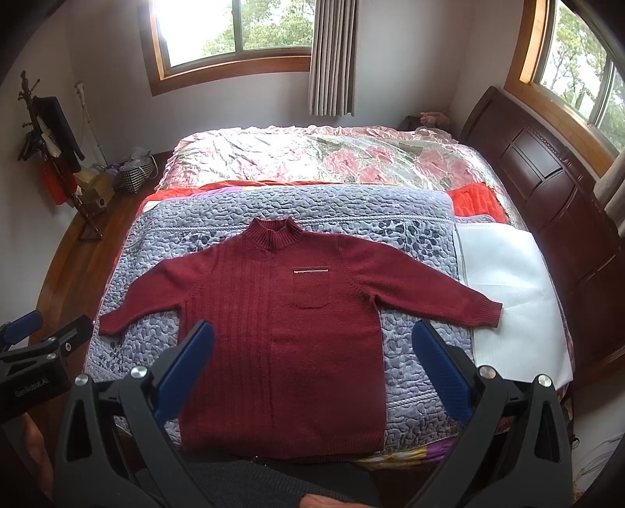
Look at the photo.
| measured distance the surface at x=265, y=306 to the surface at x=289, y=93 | 178.9 cm |
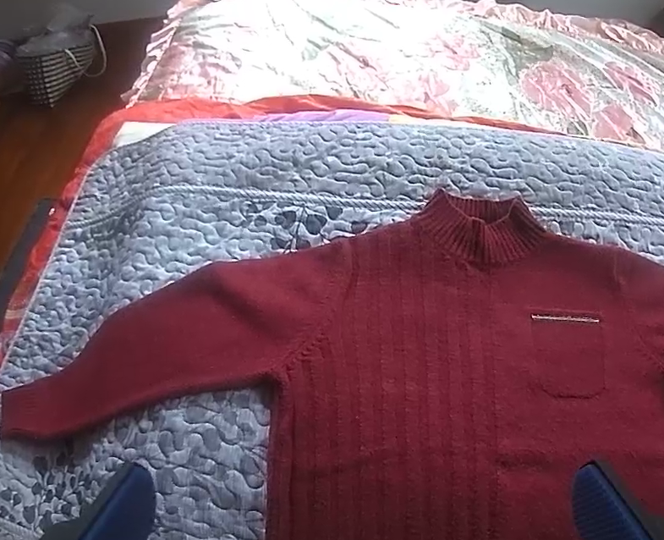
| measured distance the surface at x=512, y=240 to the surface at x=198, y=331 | 39.6 cm |
